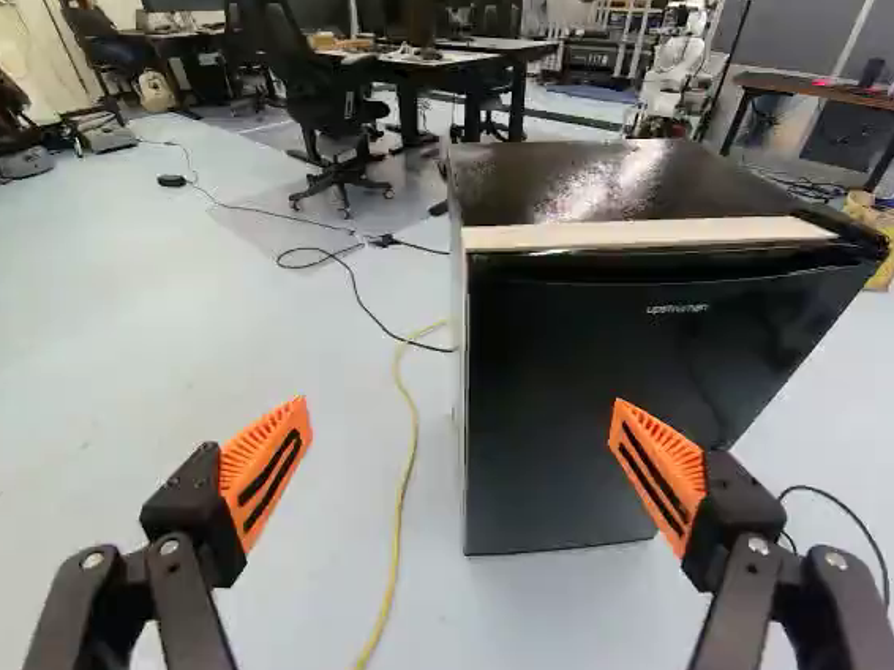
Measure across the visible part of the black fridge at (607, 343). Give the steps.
True span ≈ 46.0 cm
Edges: (462, 350), (825, 335)
Span in pixels = √((825 - 462)² + (350 - 335)²) = 363 px
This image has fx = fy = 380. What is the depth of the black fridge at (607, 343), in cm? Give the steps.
Distance from the camera = focal length × true span / span in pixels = 380 × 46.0 / 363 = 48.2 cm
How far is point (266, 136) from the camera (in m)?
3.72
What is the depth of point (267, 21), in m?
1.67
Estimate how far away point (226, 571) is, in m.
0.12
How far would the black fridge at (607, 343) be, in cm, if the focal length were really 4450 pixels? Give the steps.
Distance from the camera = focal length × true span / span in pixels = 4450 × 46.0 / 363 = 563.9 cm
